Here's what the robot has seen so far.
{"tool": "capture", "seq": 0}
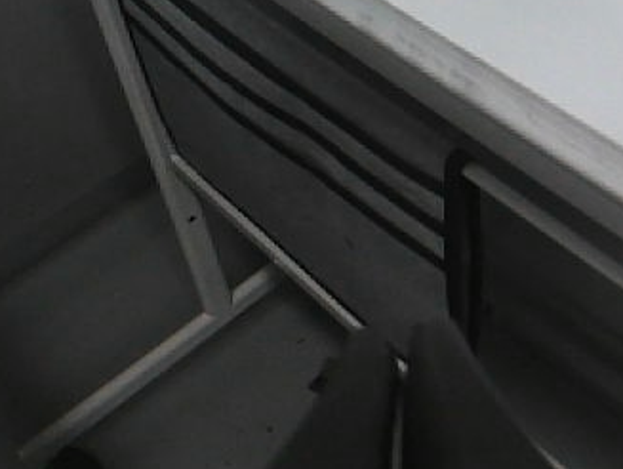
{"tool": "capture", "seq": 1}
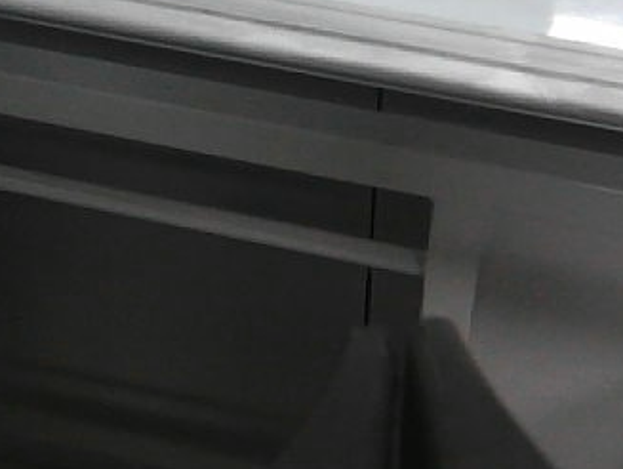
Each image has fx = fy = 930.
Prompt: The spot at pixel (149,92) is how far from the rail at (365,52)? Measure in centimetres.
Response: roughly 7.4cm

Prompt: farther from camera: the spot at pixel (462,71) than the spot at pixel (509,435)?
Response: yes

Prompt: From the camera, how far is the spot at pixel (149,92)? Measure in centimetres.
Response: roughly 29.3cm

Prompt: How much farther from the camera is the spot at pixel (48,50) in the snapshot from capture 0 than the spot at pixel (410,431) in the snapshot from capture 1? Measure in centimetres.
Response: 104.2cm

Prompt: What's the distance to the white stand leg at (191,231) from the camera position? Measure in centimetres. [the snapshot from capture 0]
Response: roughly 109.7cm

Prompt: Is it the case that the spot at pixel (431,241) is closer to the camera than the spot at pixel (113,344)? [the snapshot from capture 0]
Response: yes

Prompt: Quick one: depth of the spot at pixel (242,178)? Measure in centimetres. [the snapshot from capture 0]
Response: roughly 82.2cm

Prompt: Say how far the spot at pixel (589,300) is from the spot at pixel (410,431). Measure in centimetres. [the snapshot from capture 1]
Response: roughly 26.5cm

